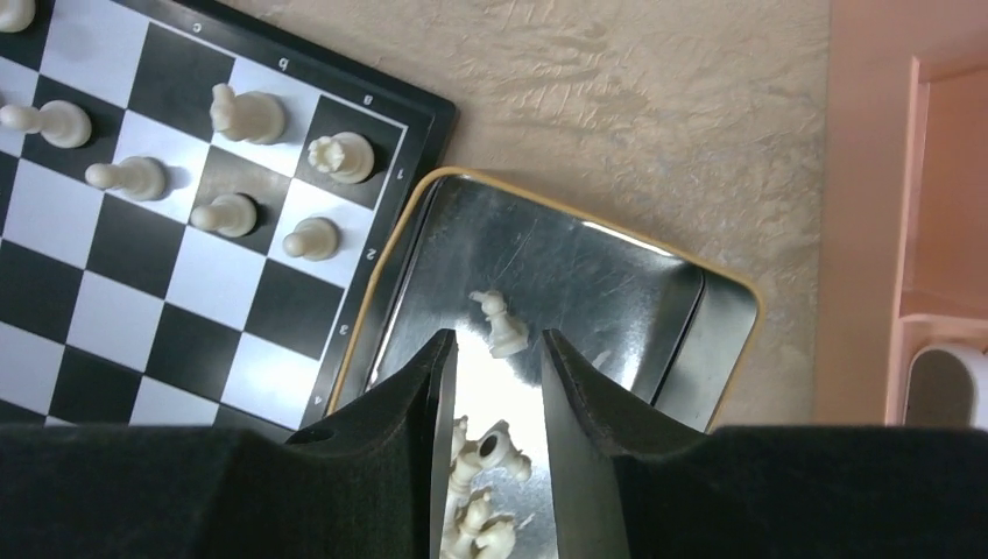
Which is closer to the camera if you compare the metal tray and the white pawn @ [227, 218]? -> the white pawn
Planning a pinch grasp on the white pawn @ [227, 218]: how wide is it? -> ~0.014 metres
